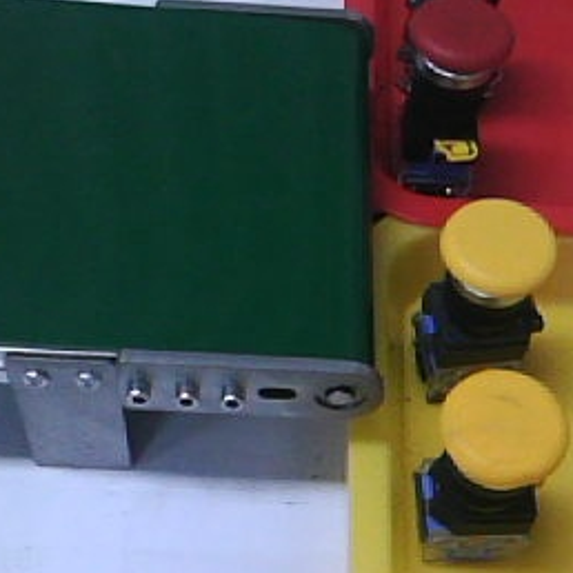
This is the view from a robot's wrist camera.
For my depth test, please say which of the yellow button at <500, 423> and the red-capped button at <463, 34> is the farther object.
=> The more distant is the red-capped button.
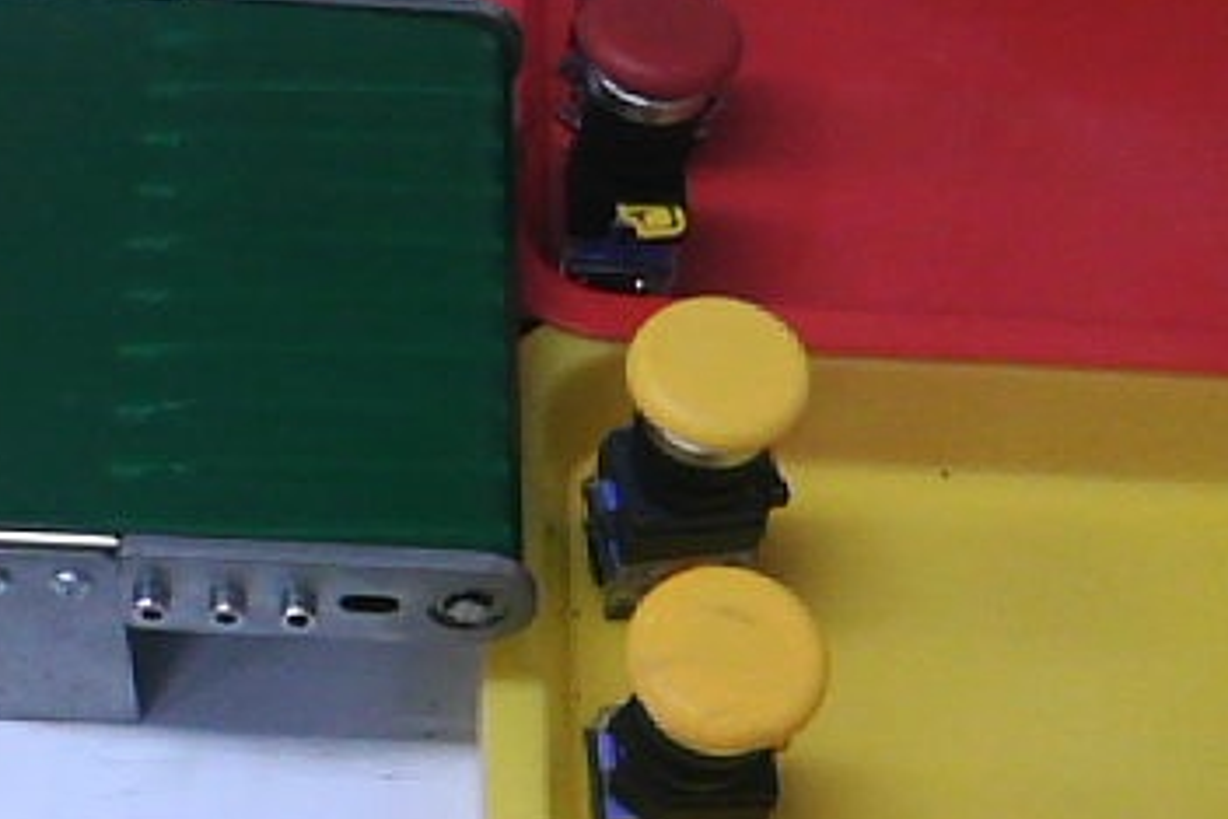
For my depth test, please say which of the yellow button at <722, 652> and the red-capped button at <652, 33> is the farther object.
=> The more distant is the red-capped button.
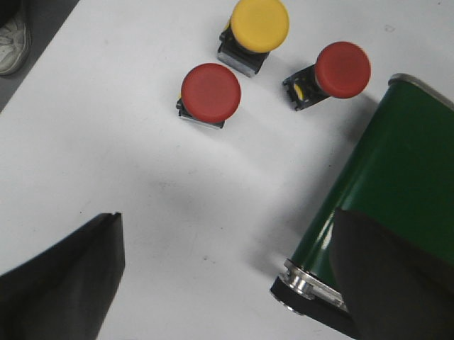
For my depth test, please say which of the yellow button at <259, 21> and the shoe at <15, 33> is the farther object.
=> The more distant is the shoe.
